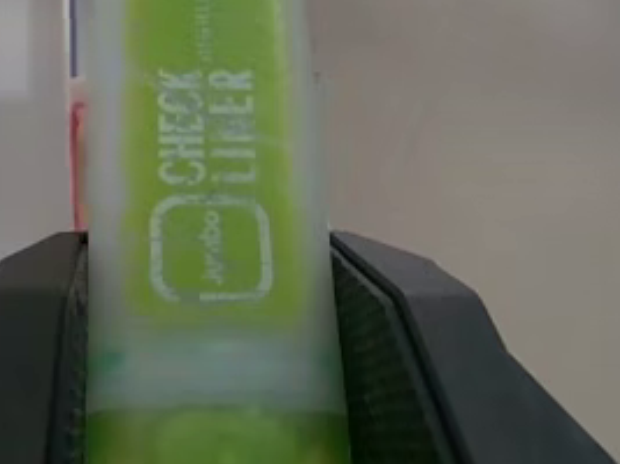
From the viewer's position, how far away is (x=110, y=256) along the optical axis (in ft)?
0.29

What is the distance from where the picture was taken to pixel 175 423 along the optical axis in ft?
0.27

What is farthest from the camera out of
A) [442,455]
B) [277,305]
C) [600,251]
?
[600,251]

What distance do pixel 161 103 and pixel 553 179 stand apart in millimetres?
108

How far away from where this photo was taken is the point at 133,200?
0.297 ft

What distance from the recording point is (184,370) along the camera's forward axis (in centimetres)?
8.3

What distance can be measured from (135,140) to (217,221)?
0.50 inches

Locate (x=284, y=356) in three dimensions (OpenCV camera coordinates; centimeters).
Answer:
(-0.3, 1.1, 8.6)

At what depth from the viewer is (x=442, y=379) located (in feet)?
0.24

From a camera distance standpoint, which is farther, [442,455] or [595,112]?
[595,112]

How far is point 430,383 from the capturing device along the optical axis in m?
0.07

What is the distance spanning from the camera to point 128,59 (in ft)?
0.32

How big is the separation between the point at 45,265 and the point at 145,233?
10 millimetres

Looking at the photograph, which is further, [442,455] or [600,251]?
[600,251]

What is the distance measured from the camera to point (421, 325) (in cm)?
7.8

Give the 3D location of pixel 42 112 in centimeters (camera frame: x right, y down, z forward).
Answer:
(-5.3, -2.4, 17.7)

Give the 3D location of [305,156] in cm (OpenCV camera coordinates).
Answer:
(-0.1, -0.8, 9.7)

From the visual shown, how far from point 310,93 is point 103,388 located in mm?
41

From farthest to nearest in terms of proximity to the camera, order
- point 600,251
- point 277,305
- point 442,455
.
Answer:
point 600,251, point 277,305, point 442,455

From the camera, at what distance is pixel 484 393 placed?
71 mm

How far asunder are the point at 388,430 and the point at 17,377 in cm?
3.0

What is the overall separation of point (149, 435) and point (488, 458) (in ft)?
0.10

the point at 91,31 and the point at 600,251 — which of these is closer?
the point at 91,31
